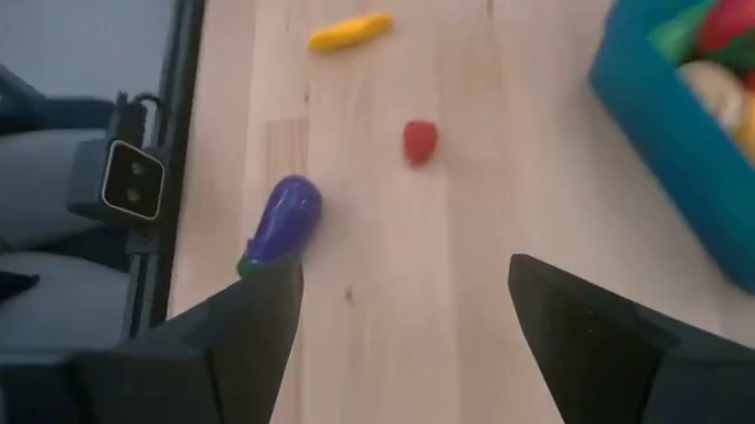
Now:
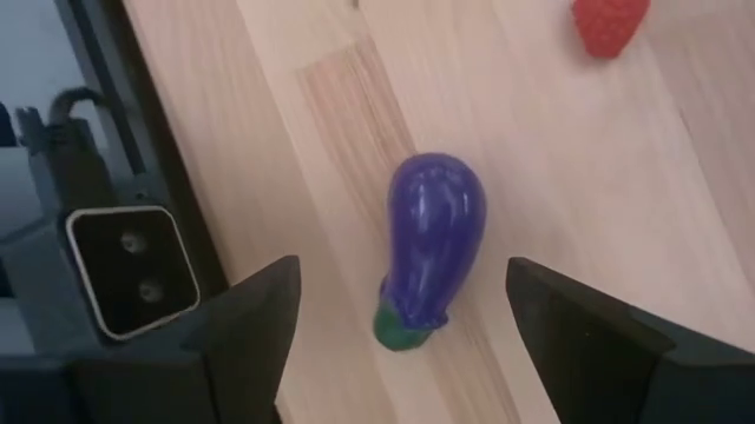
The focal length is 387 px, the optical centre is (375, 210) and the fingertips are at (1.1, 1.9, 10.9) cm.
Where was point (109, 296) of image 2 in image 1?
[113, 184]
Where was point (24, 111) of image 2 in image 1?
[122, 93]
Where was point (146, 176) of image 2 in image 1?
[163, 148]
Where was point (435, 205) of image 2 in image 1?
[289, 201]
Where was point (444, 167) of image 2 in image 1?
[300, 183]
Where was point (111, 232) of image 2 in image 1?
[130, 159]
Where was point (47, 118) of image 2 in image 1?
[130, 101]
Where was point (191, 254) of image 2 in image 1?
[164, 193]
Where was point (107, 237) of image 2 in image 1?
[127, 160]
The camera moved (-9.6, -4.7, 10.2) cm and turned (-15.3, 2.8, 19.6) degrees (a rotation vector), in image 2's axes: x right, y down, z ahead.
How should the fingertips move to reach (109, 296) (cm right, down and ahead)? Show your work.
Same point in image 1: (113, 184)
Lens distortion: small
With the camera's turn undone = (113, 184) rotated by (15.3, -2.8, -19.6) degrees = (67, 176)
Disparity in y = 176 - 296 = -120 px
Pixels from centre = 176 - 210 = -34 px
Depth = (focal length * move down - pixels from centre * move ahead) / disparity = (387 * (-4.7) - (-34) * 10.2) / (-120) = (-1818.9 - (-346.8)) / (-120) = -1472.1 / (-120) = 12.3 cm
Right of the camera = (x - centre x) * depth / focal length = (109 - 375) * 12.3 / 387 = -8.5 cm
Down from the camera = (y - centre y) * depth / focal length = (296 - 210) * 12.3 / 387 = 2.7 cm
From the fingertips = (right, down, depth) - fingertips = (-8.5, 2.7, 12.3) - (1.1, 1.9, 10.9) = (-9.6, 0.8, 1.4) cm
Would closing now pinch that exact spot? no
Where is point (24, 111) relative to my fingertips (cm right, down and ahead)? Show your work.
Same point in image 1: (122, 93)
Lens distortion: small
With the camera's turn undone = (122, 93) rotated by (15.3, -2.8, -19.6) degrees = (21, 77)
Disparity in y = 77 - 111 = -34 px
Pixels from centre = 77 - 210 = -133 px
Depth = (focal length * move down - pixels from centre * move ahead) / disparity = (387 * (-4.7) - (-133) * 10.2) / (-34) = (-1818.9 - (-1356.6)) / (-34) = -462.3 / (-34) = 13.6 cm
Right of the camera ~ -12.5 cm
Down from the camera ~ -3.5 cm
From the fingertips = (right, down, depth) - fingertips = (-12.5, -3.5, 13.6) - (1.1, 1.9, 10.9) = (-13.6, -5.4, 2.7) cm
Would closing now pinch that exact spot? no
